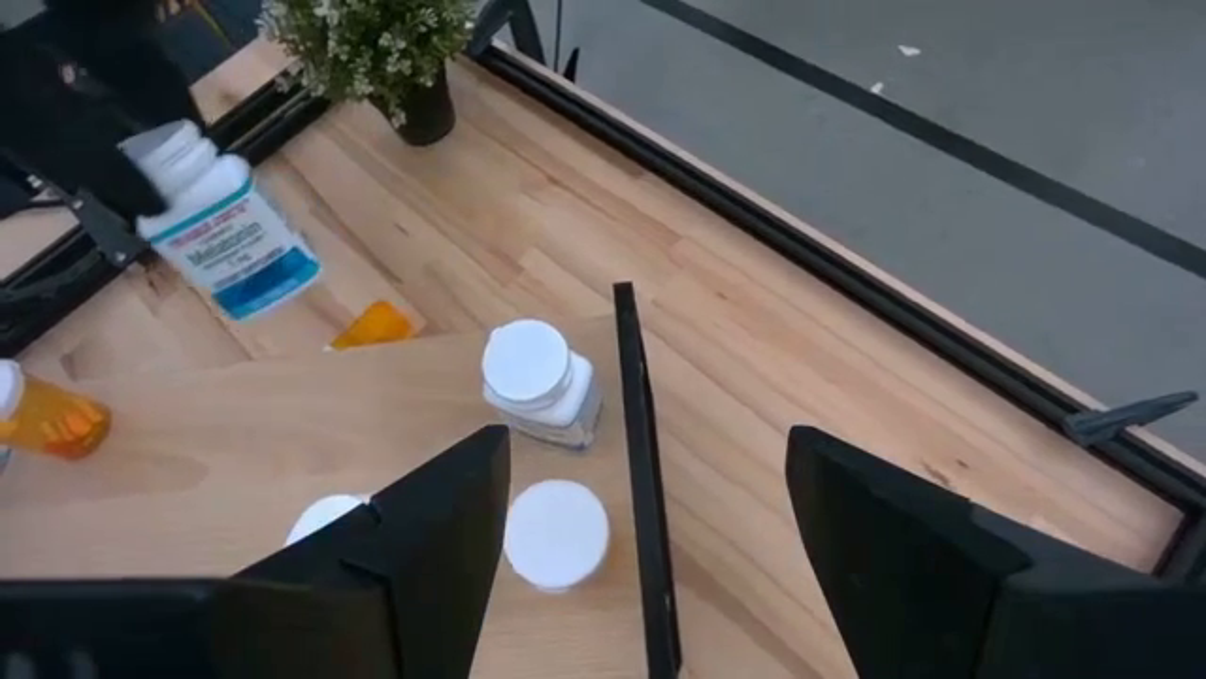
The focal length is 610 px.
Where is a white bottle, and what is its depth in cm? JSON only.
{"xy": [223, 236], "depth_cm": 26.6}
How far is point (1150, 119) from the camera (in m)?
1.536
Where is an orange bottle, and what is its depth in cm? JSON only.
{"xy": [51, 421], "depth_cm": 35.2}
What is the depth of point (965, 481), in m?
0.444
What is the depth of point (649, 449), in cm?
30.3
